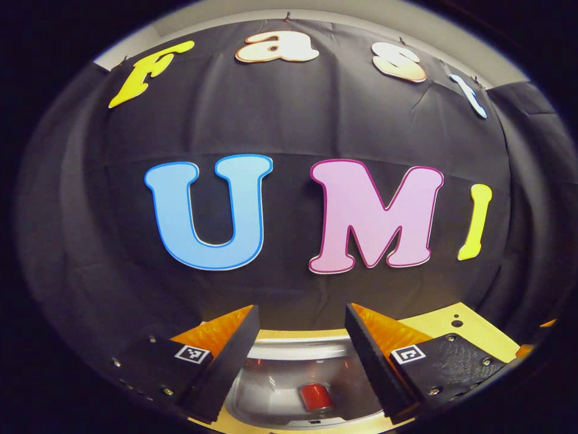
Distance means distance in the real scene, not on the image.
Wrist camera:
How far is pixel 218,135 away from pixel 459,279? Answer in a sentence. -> The actual distance between pixel 218,135 and pixel 459,279 is close to 92.6 cm.
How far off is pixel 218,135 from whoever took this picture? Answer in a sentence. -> In camera coordinates, pixel 218,135 has a depth of 39.6 cm.
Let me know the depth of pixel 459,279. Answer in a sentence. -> The camera sees pixel 459,279 at a depth of 46.5 cm.
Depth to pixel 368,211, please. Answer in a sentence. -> The estimated depth of pixel 368,211 from the camera is 42.8 cm.
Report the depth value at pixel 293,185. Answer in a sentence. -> From the lens, pixel 293,185 is about 42.4 cm away.
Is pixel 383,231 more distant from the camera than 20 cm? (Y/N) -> Y
